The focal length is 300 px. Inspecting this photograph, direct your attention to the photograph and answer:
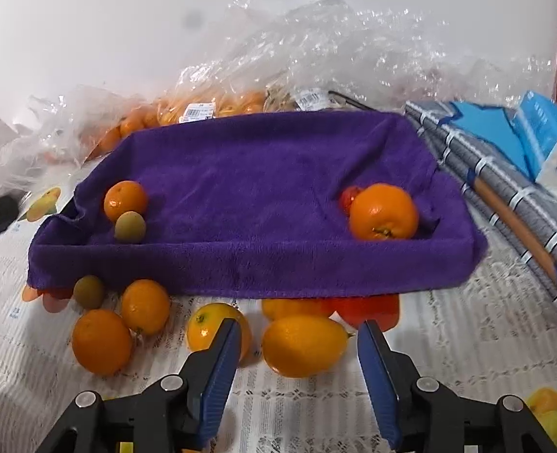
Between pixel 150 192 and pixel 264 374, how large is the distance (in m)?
0.21

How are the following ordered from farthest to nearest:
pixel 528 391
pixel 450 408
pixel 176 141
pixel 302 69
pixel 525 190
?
1. pixel 302 69
2. pixel 176 141
3. pixel 525 190
4. pixel 528 391
5. pixel 450 408

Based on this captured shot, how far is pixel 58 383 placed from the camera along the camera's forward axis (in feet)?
0.45

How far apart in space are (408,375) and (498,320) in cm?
11.6

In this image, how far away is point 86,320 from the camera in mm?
142

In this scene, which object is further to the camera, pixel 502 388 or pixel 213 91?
pixel 213 91

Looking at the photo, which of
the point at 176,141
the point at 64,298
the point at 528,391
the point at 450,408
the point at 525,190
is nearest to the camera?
the point at 450,408

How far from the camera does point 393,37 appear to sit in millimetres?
347

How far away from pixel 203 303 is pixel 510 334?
19.5 centimetres

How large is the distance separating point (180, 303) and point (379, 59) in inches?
15.95

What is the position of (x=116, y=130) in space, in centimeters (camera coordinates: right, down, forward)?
(-25.2, -15.2, 39.9)

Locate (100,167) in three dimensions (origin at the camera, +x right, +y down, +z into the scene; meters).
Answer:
(-0.196, -0.068, 0.283)

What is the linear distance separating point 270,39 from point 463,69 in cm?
29.8

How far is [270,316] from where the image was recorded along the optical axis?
0.17 meters

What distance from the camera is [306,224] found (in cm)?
21.6

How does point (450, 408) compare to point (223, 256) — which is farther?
point (223, 256)

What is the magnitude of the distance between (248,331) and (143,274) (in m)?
0.08

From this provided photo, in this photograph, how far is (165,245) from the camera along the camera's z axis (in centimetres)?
16.9

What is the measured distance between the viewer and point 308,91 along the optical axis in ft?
1.16

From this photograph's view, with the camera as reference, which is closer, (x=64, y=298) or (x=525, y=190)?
(x=525, y=190)

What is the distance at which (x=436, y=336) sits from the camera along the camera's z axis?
14.3 cm

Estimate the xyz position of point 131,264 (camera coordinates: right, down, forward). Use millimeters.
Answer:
(-95, 23, 175)

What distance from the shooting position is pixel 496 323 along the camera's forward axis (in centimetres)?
13.9
